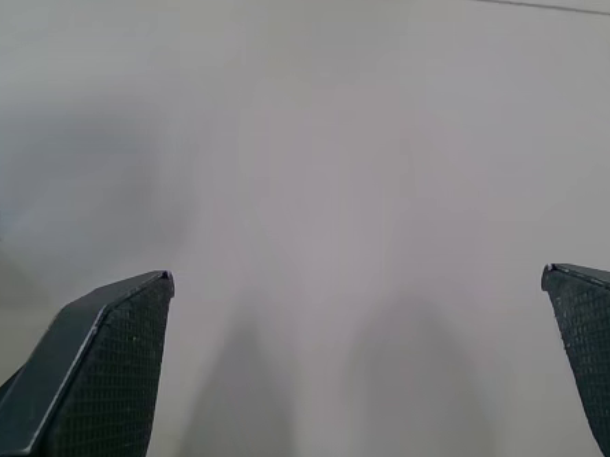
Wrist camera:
How far is the spot at pixel (164, 302) to the spot at pixel (36, 367)? (in cm) Format: JSON
Answer:
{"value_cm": 3.2}
what is distance of the spot at pixel (125, 352) to the camera
(in cm) Format: JSON
Answer:
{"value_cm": 7.6}
What distance separates the spot at pixel (125, 352) from the spot at pixel (319, 380)? (in cm) Format: JSON
Answer:
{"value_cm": 5.4}
From the camera's point of view, is the spot at pixel (36, 367) or the spot at pixel (425, 442) farther away? Format: JSON
Answer:
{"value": "spot at pixel (425, 442)"}
Depth reading at the spot at pixel (349, 335)? (in cm) Format: JSON
Answer:
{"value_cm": 12.7}
